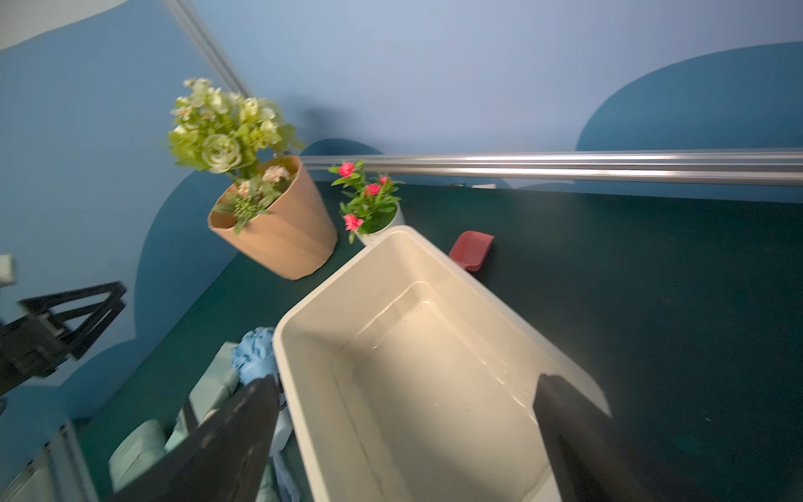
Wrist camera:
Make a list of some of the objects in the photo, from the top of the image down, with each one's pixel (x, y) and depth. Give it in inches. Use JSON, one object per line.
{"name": "white flower bouquet", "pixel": [216, 131], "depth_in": 18.7}
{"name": "pink flower plant", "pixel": [372, 205], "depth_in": 19.3}
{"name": "peach flower pot", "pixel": [298, 235], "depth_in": 21.7}
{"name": "red plastic scoop", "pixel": [470, 250], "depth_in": 19.1}
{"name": "blue cloth", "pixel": [254, 358], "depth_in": 18.0}
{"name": "light green storage box", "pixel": [220, 380], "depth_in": 19.1}

